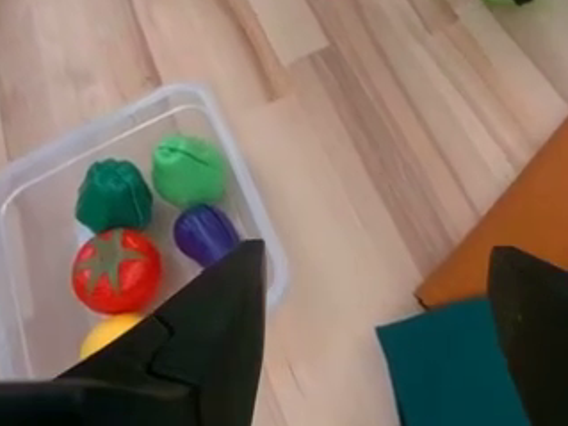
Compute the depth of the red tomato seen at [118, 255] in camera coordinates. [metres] about 0.352m
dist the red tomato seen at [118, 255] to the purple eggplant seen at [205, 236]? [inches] about 2.1in
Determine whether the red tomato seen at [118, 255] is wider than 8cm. no
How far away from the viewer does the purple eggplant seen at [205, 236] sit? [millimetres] about 363mm
